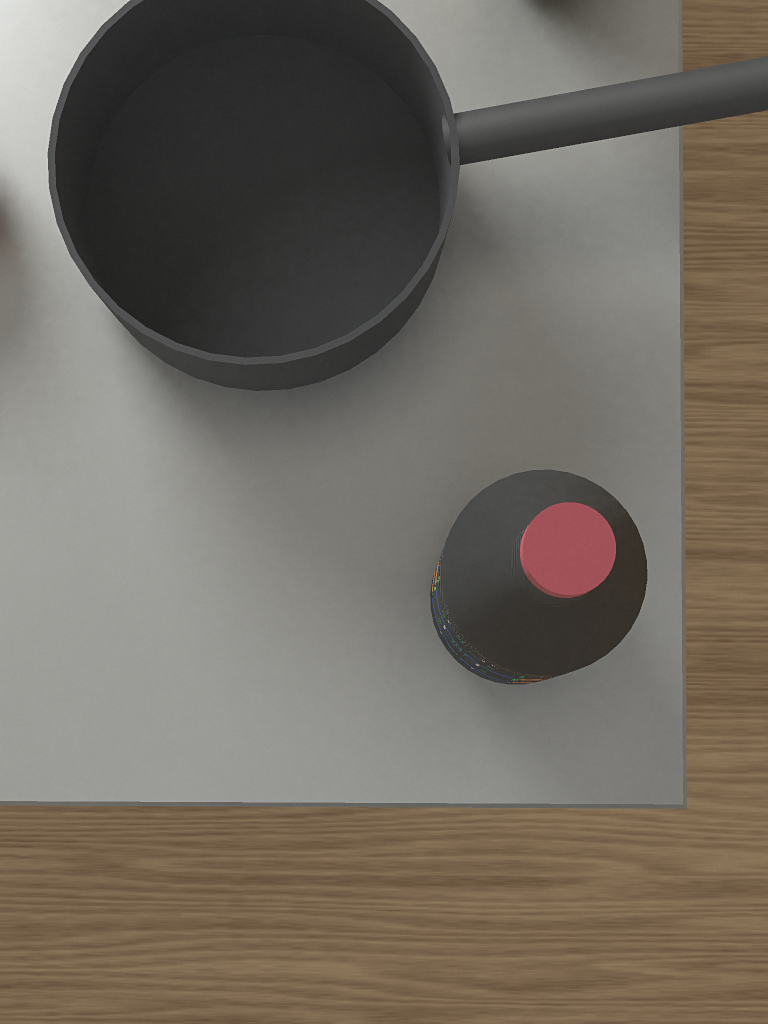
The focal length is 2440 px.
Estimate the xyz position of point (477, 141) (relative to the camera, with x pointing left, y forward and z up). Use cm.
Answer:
(-3.9, 100.7, 15.3)

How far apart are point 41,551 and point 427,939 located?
672 millimetres

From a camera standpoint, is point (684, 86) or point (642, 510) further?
point (642, 510)

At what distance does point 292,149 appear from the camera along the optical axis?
1.10 metres

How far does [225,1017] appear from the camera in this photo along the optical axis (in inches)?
65.60

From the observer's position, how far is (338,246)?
1.09 metres

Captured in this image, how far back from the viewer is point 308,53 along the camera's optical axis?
110.3cm

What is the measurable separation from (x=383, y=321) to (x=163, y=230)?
14.0 centimetres

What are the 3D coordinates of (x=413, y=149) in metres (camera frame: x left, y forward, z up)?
(-0.013, 1.099, 0.163)

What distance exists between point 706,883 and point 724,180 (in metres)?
0.49

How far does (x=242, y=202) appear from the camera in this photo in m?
1.10

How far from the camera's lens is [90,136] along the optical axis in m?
1.07

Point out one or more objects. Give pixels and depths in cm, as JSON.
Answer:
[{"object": "pot", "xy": [296, 174], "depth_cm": 109.8}]

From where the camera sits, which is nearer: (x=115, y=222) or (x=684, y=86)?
(x=684, y=86)

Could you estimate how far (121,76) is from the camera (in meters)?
1.07

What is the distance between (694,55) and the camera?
1728 mm

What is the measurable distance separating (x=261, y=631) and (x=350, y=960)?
64.0 cm

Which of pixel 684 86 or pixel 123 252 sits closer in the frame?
pixel 684 86
